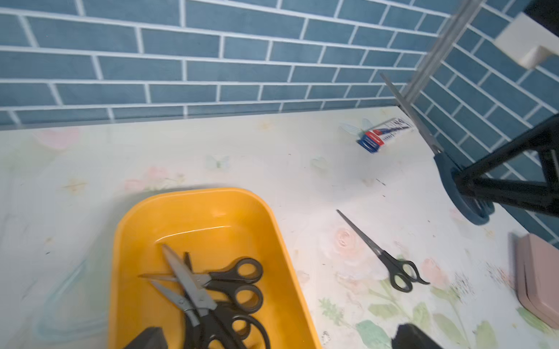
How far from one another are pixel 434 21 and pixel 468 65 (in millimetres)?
132

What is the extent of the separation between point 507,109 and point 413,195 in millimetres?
332

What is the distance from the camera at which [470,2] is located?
0.59m

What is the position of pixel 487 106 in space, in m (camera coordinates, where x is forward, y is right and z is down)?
(0.599, 0.506, -0.152)

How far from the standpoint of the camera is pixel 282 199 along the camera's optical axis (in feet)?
1.26

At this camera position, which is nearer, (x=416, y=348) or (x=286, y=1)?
(x=416, y=348)

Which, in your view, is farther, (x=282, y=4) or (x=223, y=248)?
(x=282, y=4)

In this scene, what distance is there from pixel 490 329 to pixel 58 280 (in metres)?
0.55

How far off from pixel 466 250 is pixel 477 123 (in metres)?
0.36

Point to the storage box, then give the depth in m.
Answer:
[210, 217], 0.310 m

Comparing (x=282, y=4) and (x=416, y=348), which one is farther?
(x=282, y=4)

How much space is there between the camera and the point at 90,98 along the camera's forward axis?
0.40 meters

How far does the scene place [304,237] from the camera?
1.153ft

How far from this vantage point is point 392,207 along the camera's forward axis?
0.44 meters

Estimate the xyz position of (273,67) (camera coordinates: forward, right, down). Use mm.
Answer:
(499, -14, -199)

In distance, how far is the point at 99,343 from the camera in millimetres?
220

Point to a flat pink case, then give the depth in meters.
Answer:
(546, 281), 0.378 meters

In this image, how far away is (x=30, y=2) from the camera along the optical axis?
0.30 metres

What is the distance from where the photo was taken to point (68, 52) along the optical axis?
1.152 ft
